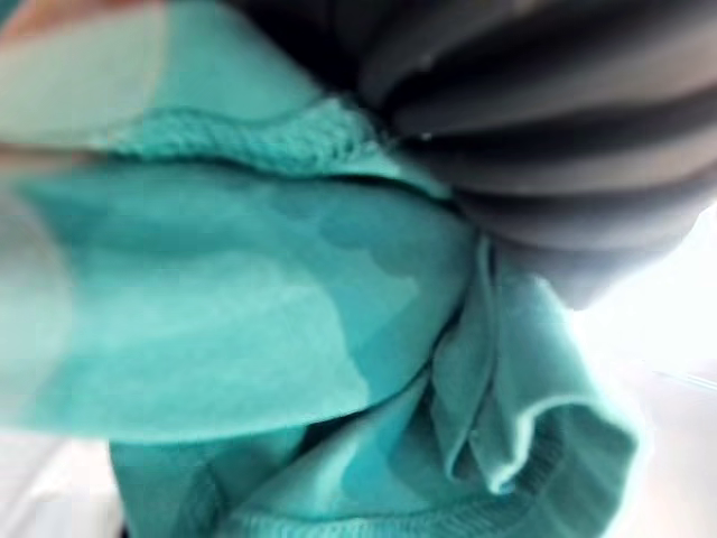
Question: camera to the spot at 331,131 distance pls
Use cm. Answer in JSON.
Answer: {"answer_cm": 6.8}

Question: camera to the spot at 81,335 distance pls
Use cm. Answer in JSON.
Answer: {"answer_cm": 6.6}

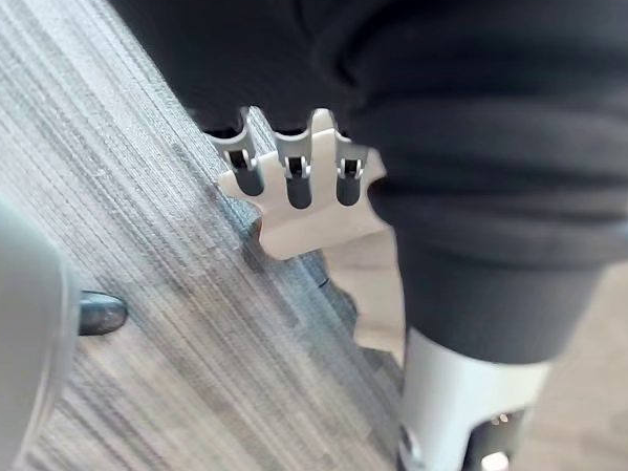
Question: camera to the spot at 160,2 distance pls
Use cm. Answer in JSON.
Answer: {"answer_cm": 6.5}

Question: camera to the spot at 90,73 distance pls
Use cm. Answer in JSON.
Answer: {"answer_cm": 52.2}

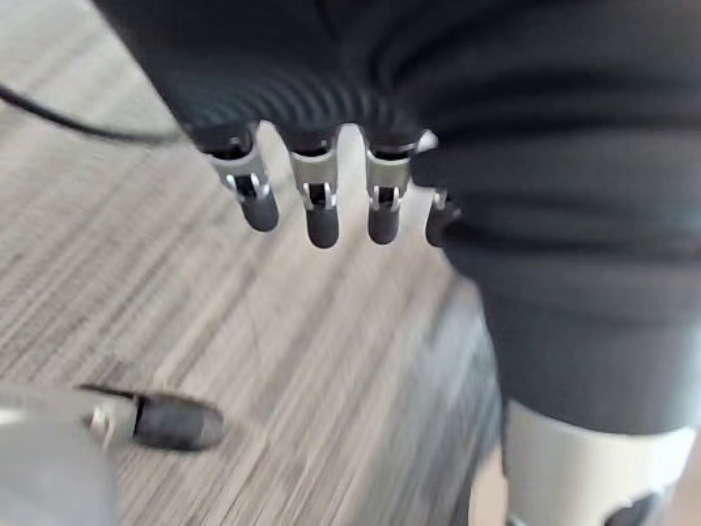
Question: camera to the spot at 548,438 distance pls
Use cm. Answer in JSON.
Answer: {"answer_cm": 5.6}

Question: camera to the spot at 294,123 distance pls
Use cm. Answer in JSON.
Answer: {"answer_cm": 8.4}

